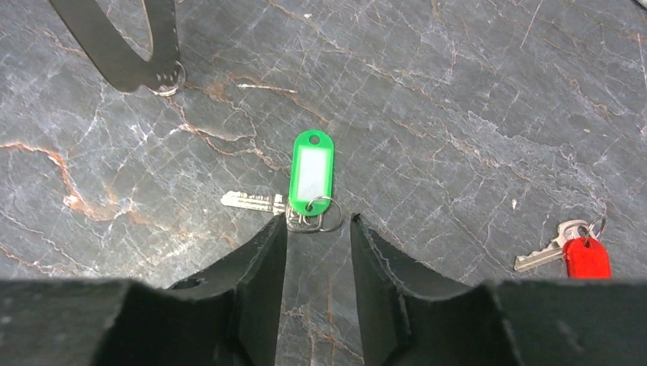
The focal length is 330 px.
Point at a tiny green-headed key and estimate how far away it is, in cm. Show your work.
Position in the image: (313, 154)
Edges: (307, 216), (316, 130)
Size in pixels = sqrt((316 - 307)**2 + (216 - 130)**2) = 86 px
Physical size ~ 4.8 cm
Depth = focal length * physical size / size in pixels = 330 * 4.8 / 86 = 18.4 cm
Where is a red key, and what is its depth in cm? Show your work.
Position in the image: (585, 252)
Edges: (564, 258), (608, 258)
Size in pixels = 608 - 564 = 44 px
Physical size ~ 2.2 cm
Depth = focal length * physical size / size in pixels = 330 * 2.2 / 44 = 16.5 cm
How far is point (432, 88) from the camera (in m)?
0.202
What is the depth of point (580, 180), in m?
0.193
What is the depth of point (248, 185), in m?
0.173
